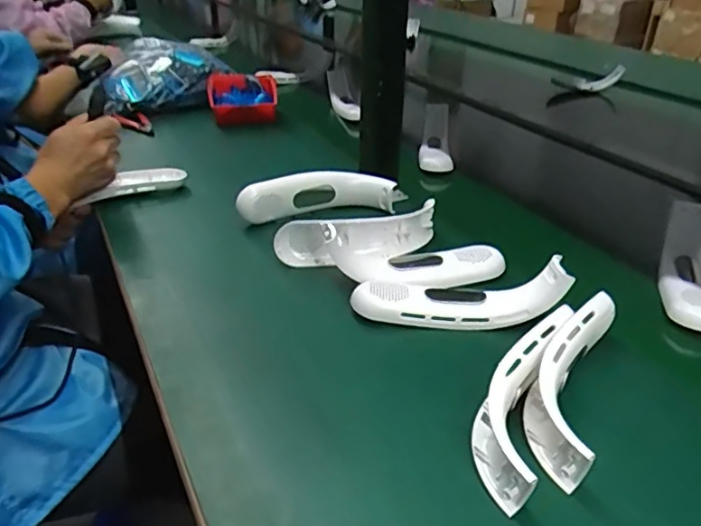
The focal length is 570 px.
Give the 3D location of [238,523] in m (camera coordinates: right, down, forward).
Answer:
(-0.071, 0.164, 0.359)

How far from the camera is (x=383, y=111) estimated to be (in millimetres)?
768

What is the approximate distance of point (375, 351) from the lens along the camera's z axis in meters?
0.523

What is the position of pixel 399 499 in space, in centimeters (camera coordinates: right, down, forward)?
(3.4, 16.1, 39.1)

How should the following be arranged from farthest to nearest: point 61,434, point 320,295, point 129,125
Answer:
1. point 129,125
2. point 61,434
3. point 320,295

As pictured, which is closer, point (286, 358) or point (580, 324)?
point (580, 324)

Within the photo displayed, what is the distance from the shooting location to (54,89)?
3.394ft

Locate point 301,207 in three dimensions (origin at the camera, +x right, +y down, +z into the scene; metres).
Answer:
(-0.063, -0.072, 0.737)

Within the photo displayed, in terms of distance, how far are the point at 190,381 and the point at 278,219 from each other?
297 mm

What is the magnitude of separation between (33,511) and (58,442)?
81 mm

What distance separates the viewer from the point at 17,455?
639 mm

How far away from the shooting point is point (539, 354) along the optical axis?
44.1cm

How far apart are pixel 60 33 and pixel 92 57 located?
0.106 m

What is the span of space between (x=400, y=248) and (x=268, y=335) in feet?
0.643

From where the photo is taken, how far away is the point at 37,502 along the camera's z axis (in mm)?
653

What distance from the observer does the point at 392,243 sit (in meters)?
0.657

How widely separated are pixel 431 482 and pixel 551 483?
3.24 inches

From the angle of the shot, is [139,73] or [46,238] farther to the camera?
[139,73]

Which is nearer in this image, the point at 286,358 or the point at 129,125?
the point at 286,358

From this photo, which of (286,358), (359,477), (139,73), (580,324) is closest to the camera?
(359,477)

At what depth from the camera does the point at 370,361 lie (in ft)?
1.680

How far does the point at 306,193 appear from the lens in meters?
0.733

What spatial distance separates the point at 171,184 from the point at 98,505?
43.8cm
